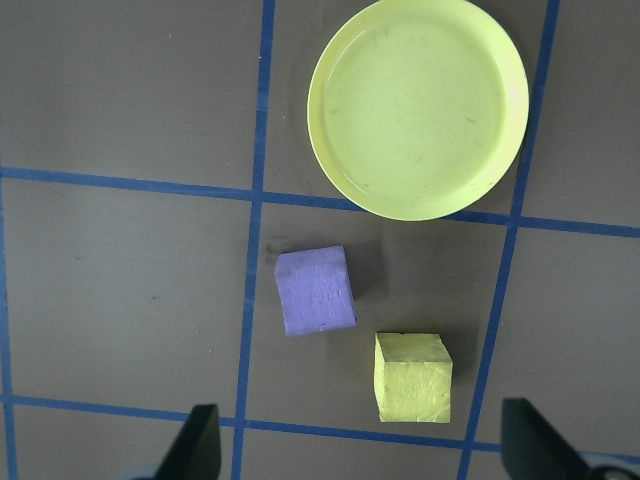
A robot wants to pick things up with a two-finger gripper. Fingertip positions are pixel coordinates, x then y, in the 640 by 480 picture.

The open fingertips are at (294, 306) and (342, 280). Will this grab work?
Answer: No

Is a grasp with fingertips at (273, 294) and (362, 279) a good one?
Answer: Yes

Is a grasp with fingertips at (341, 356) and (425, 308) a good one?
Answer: No

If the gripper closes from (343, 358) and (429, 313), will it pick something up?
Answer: No

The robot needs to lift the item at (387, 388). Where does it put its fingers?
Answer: [[367, 374], [454, 375]]

